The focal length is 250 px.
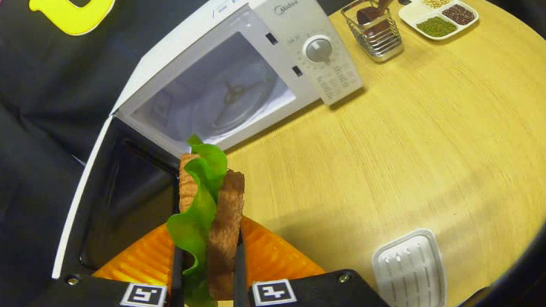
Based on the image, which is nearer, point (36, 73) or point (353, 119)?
point (353, 119)

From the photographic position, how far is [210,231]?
0.113 meters

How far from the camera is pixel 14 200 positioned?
0.615 m

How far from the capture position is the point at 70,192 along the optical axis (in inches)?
34.89

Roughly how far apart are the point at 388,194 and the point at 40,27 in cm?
103.8

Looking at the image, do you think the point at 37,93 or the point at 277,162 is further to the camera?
the point at 37,93

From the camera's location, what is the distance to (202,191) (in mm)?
119

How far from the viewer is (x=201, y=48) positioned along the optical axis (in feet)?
1.041

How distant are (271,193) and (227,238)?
0.296 m

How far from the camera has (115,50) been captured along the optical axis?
576 mm

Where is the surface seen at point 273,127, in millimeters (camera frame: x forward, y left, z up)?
(493, -1, 59)

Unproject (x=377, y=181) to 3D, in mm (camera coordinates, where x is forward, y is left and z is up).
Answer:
(325, -149, -47)

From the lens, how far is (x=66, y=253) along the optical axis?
164mm

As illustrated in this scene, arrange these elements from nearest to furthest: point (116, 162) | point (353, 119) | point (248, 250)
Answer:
point (248, 250) → point (116, 162) → point (353, 119)

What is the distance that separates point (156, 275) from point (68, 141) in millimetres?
1065

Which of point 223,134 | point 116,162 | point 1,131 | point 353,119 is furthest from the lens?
point 1,131

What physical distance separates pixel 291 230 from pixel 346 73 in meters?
0.288

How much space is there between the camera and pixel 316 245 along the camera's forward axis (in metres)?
0.318

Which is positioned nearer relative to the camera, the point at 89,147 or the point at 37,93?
the point at 37,93

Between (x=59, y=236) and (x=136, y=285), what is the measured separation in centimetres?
114.8

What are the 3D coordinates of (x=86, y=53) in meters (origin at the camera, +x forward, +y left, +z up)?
(0.552, 0.583, 0.356)

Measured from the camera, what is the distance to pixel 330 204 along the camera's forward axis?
0.344m

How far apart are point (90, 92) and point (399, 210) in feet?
3.118
